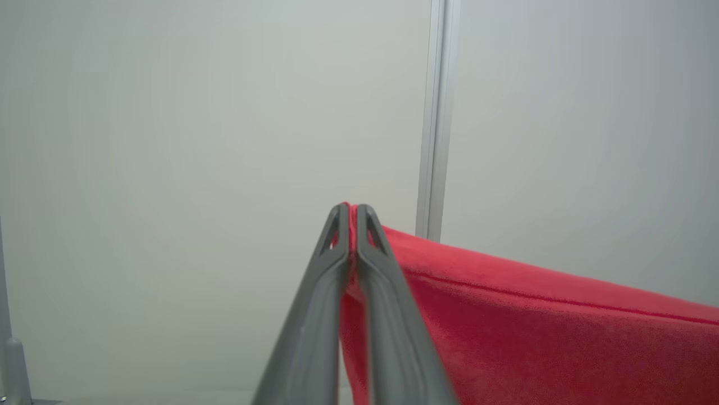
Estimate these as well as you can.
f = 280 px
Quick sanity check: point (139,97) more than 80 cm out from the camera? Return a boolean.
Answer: False
